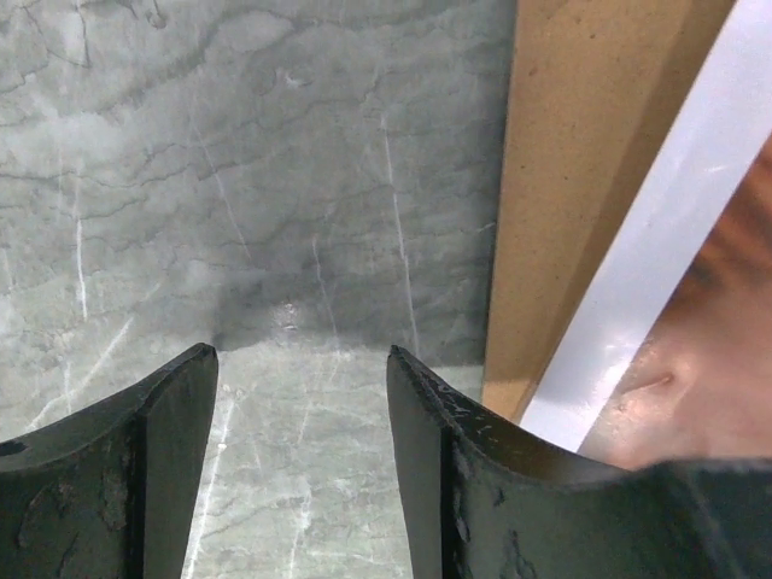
> left or right of the jaws: the brown backing board @ (608, 53)
right
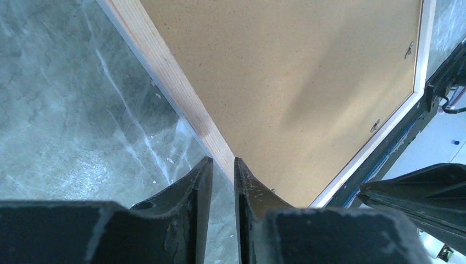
> left or right of the jaws: the brown backing board @ (298, 71)
right
